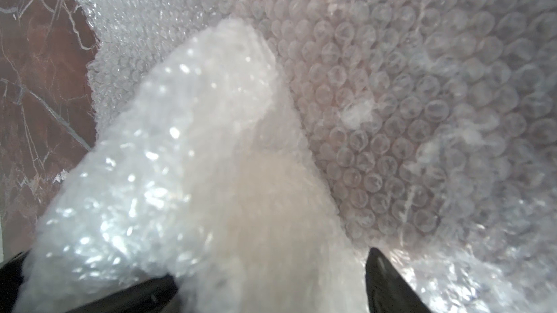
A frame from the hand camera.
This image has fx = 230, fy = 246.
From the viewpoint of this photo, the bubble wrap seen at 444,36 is 10.5 cm away.
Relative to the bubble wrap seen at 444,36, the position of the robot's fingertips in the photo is lower.
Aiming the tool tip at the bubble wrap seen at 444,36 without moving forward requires 6.9 cm to the right and 7.6 cm up.
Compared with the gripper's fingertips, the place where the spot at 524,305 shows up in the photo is lower.
